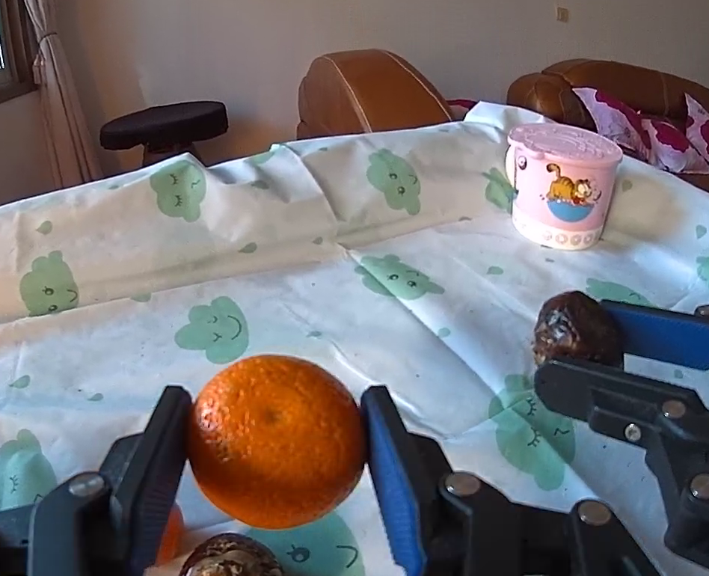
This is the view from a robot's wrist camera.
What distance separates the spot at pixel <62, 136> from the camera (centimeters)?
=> Roughly 179.1 cm
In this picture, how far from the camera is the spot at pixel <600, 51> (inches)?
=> Roughly 93.2 in
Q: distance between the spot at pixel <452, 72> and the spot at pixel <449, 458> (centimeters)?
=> Roughly 256.4 cm
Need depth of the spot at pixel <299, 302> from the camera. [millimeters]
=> Roughly 290 mm
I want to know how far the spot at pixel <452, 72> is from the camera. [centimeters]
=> Roughly 234.6 cm
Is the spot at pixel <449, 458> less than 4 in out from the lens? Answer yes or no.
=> No
